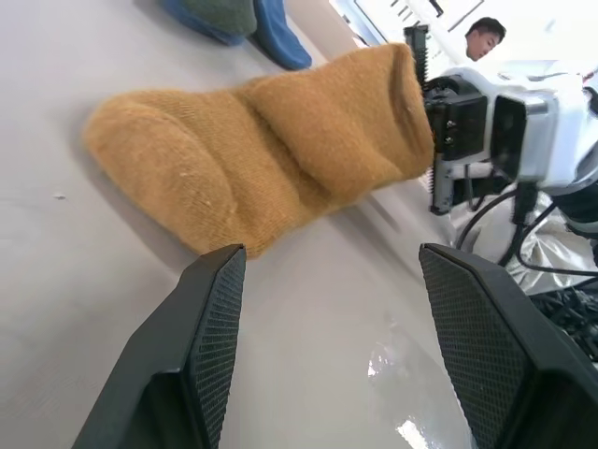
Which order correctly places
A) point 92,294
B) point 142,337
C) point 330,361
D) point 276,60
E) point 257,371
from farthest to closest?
point 276,60 > point 330,361 > point 257,371 > point 92,294 > point 142,337

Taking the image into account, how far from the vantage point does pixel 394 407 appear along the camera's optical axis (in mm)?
149

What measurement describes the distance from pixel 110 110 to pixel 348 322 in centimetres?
11.8

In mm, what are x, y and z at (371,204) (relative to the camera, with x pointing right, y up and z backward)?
(49, 14, -249)

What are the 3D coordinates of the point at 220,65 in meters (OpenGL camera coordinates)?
(-0.044, 0.091, -0.210)

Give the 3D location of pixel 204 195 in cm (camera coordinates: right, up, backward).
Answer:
(-2.9, 0.9, -11.2)

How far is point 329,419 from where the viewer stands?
12.1 centimetres

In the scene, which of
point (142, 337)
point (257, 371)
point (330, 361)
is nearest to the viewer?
point (142, 337)

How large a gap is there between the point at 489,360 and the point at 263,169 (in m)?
0.106

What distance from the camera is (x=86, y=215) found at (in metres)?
0.102

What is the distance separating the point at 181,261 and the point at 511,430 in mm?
92

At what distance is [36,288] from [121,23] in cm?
13.4

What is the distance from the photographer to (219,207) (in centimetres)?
11.5

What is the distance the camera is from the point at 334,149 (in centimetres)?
15.9

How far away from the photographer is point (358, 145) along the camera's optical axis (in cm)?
16.4

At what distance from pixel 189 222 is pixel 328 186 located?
0.073m

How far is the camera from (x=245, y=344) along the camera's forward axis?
0.113m

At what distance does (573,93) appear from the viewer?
0.167 m

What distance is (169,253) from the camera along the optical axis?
112 mm

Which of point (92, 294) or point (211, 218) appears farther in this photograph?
point (211, 218)

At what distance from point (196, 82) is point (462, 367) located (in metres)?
0.165

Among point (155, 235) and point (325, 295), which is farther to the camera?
point (325, 295)

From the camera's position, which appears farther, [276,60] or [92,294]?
[276,60]
